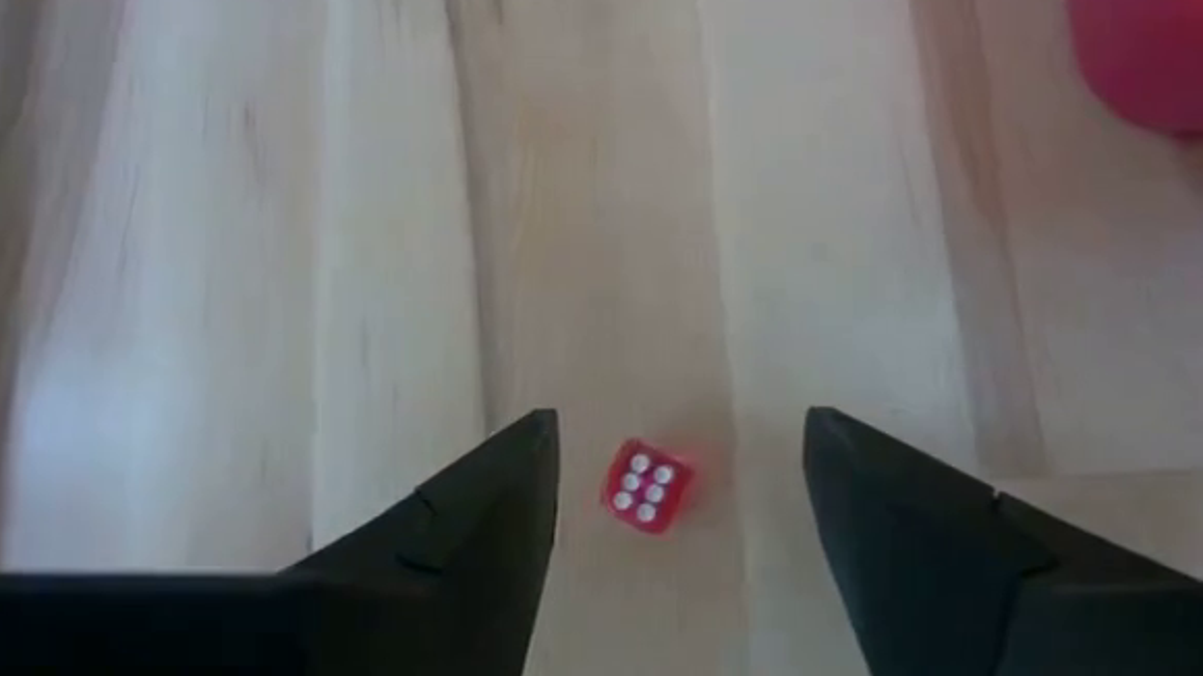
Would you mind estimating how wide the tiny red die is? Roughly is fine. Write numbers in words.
Fourteen millimetres.
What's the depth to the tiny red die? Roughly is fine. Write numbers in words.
One hundred twenty-four millimetres.
